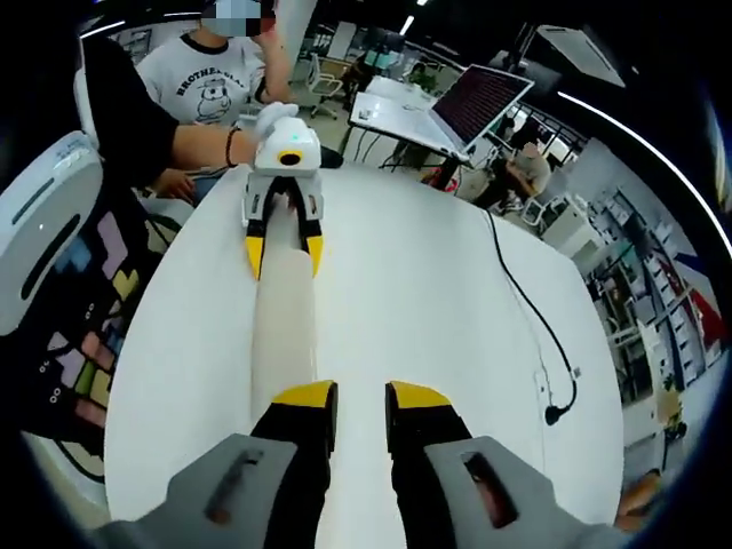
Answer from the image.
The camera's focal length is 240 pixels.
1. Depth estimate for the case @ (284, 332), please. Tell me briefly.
That's 20.5 centimeters.
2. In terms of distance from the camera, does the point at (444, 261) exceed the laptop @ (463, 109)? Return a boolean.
false
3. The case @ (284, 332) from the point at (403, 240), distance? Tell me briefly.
Roughly 25.0 centimeters in a straight line.
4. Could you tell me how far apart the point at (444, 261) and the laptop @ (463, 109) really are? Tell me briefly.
Around 40.9 centimeters.
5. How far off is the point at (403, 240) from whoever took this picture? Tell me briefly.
Approximately 38.6 centimeters.
